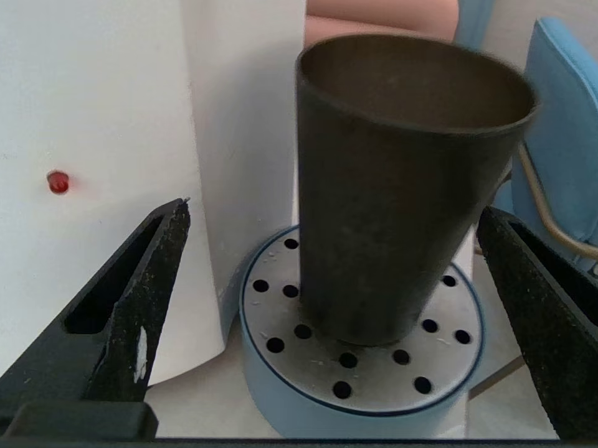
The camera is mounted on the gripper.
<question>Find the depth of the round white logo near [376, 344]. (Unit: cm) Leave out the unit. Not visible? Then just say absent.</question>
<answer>absent</answer>
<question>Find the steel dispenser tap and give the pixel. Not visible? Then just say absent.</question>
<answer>absent</answer>
